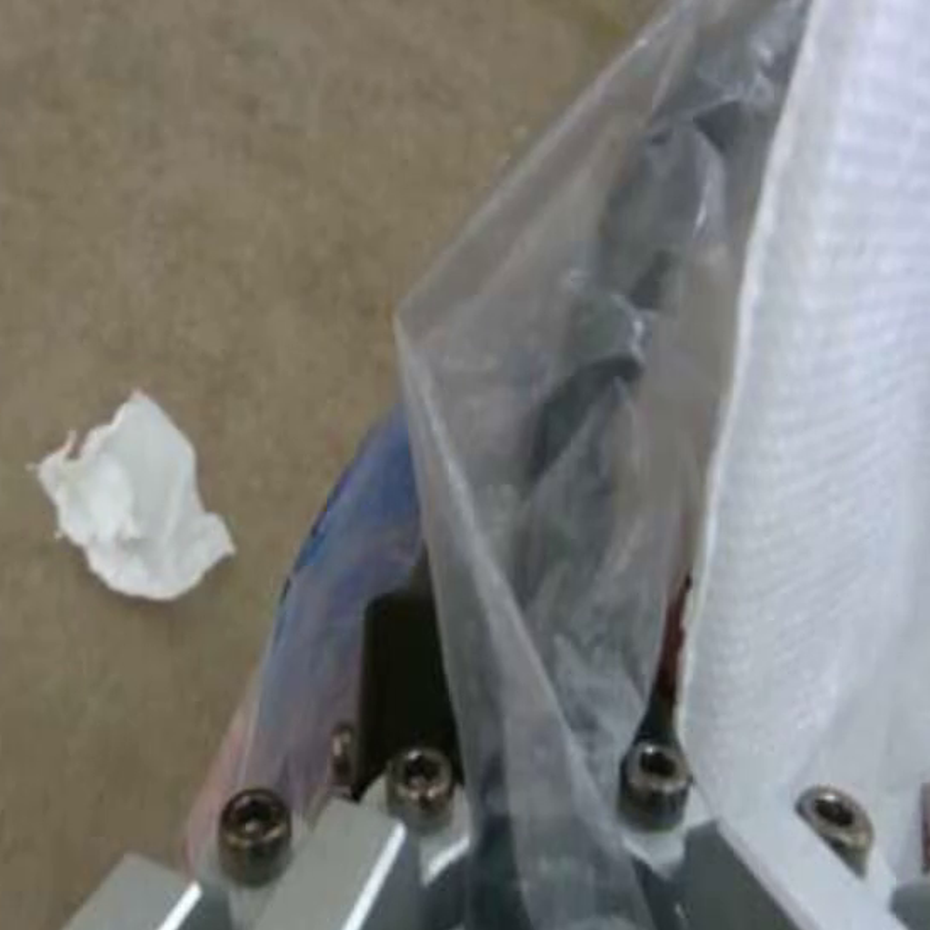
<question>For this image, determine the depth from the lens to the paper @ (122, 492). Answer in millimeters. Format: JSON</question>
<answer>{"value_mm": 482}</answer>
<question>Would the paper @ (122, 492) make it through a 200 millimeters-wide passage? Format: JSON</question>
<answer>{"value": true}</answer>
